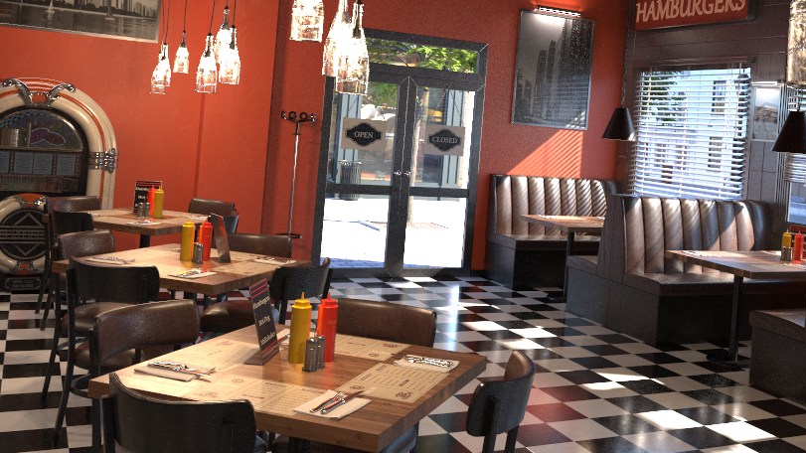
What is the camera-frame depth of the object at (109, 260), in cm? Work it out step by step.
Edge pixels: (83, 258), (134, 262)
Physical size parallel to the image plane: about 27.0 cm
Size in pixels = sqrt((134 - 83)^2 + (262 - 258)^2) = 51 px
Focal length: about 880 px
Depth = focal length * physical size / size in pixels = 880 * 27.0 / 51 = 465.9 cm
